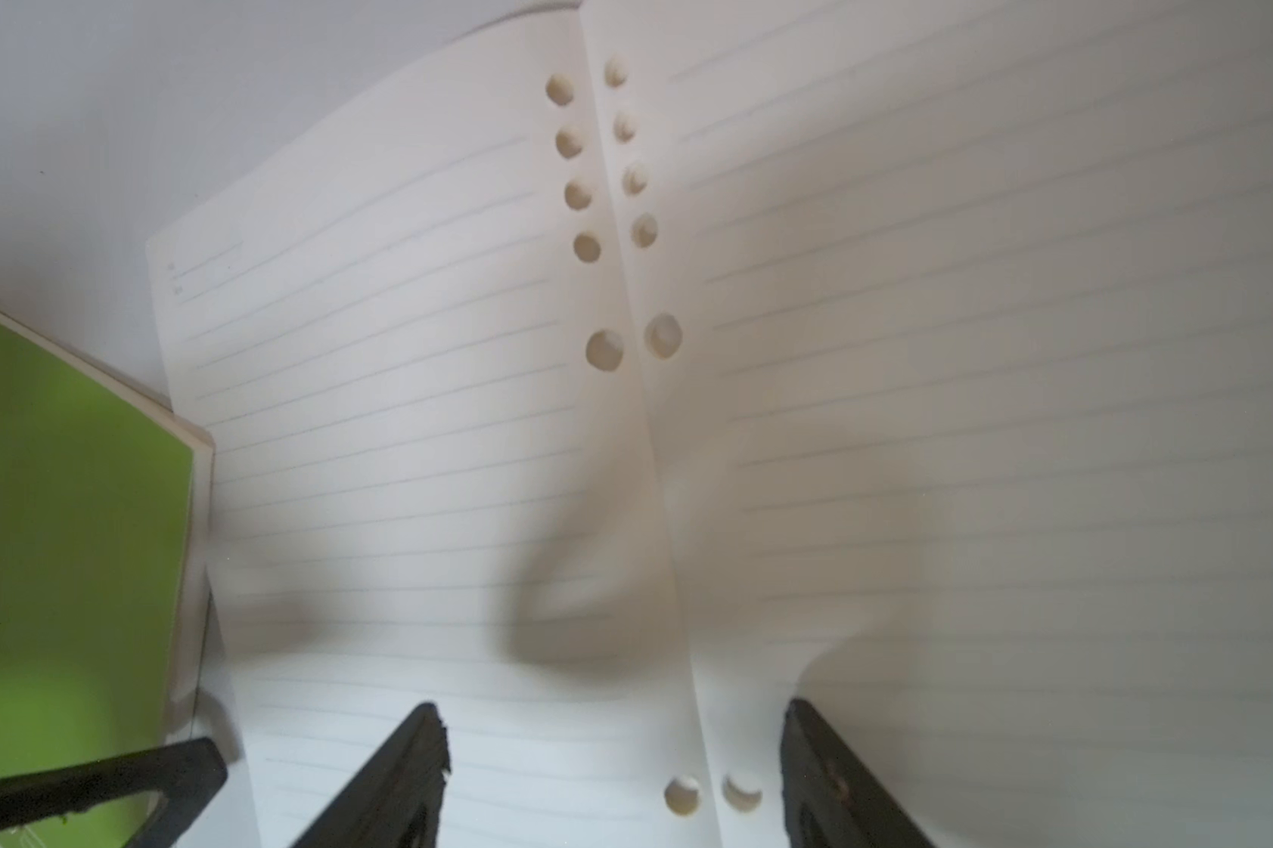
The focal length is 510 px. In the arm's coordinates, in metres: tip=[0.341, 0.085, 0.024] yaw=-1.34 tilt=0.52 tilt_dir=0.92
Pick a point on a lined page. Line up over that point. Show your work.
Lined page: at (383, 304)
Where the gripper would land: (629, 685)
Gap right in the image: about -0.061 m
Gap up in the image: about 0.081 m
Image right, in the arm's axes = (cos(yaw), sin(yaw)) = (cos(-1.34), sin(-1.34)) = (0.229, -0.973)
Image up, in the arm's axes = (-sin(yaw), cos(yaw)) = (0.973, 0.229)
Move = gap right * image right + gap up * image up = -0.061 * (0.229, -0.973) + 0.081 * (0.973, 0.229) = (0.065, 0.078) m
New position = tip + move = (0.341, 0.085) + (0.065, 0.078) = (0.406, 0.163) m
Distance to move = sqrt(0.065^2 + 0.078^2) = 0.102 m
Lined up to begin with (within 0.02 m)? 0.102 >= 0.02, so no
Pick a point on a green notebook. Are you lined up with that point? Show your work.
Green notebook: at (81, 474)
Where the gripper would land: (629, 685)
Gap right in the image: about -0.190 m
Gap up in the image: about 0.035 m
Image right, in the arm's axes = (cos(yaw), sin(yaw)) = (cos(-1.34), sin(-1.34)) = (0.229, -0.973)
Image up, in the arm's axes = (-sin(yaw), cos(yaw)) = (0.973, 0.229)
Move = gap right * image right + gap up * image up = -0.190 * (0.229, -0.973) + 0.035 * (0.973, 0.229) = (-0.009, 0.193) m
New position = tip + move = (0.341, 0.085) + (-0.009, 0.193) = (0.332, 0.278) m
Distance to move = sqrt((-0.009)^2 + 0.193^2) = 0.193 m
Lined up (within 0.02 m)? 0.193 >= 0.02, so no
